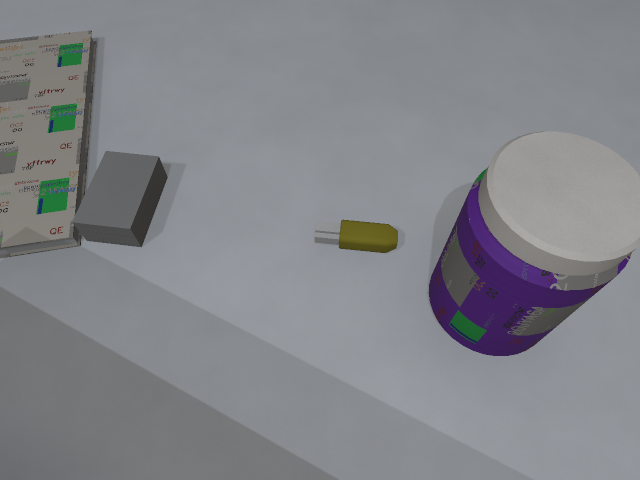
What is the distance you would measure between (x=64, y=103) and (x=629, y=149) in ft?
1.31

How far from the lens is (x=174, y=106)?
0.35 m

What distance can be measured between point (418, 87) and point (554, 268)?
22.9cm

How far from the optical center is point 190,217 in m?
0.30

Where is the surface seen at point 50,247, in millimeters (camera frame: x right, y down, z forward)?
(-163, 5, 290)

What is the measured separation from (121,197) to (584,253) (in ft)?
0.80

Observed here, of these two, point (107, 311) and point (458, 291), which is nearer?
point (458, 291)

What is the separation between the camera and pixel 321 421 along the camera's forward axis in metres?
0.24

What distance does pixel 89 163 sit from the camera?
32.5cm

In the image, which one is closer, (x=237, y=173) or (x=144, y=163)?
(x=144, y=163)

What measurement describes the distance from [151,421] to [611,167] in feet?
0.78

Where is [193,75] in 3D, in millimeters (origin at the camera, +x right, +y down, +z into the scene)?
(-98, -128, 371)

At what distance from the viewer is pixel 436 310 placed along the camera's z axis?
0.26 m

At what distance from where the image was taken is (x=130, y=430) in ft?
0.78

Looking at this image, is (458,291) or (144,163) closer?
(458,291)

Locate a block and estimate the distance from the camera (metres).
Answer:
(121, 199), 0.284 metres

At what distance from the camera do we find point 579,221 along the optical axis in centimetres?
17.4

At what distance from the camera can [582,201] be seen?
179mm
